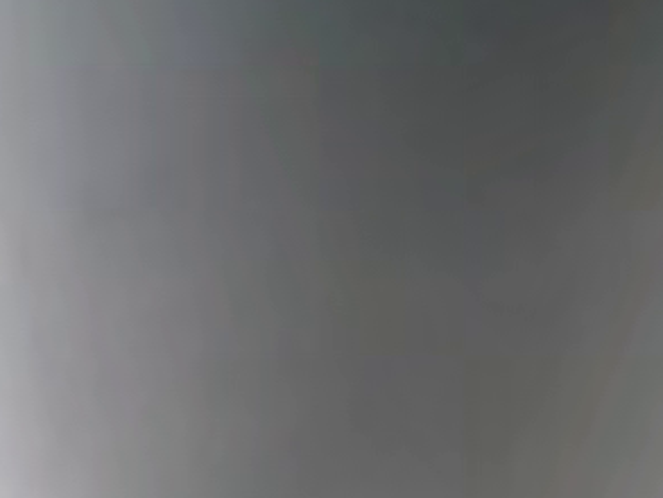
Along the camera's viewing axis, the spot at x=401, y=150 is 1.7 in out.
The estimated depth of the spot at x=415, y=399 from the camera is 1.9 in.
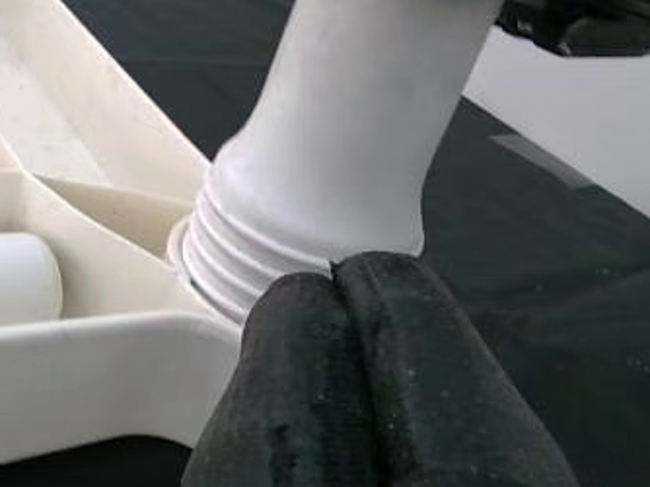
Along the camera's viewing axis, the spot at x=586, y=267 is 16.4 in out.
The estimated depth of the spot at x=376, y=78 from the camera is 7.0 in.
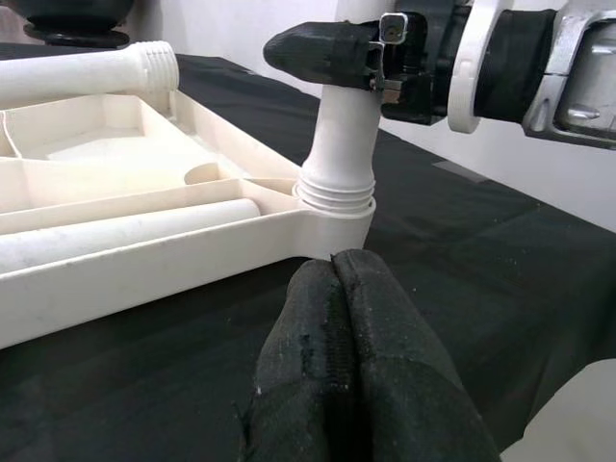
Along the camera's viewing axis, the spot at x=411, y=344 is 2.5 in out.
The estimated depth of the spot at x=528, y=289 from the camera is 11.9 in.
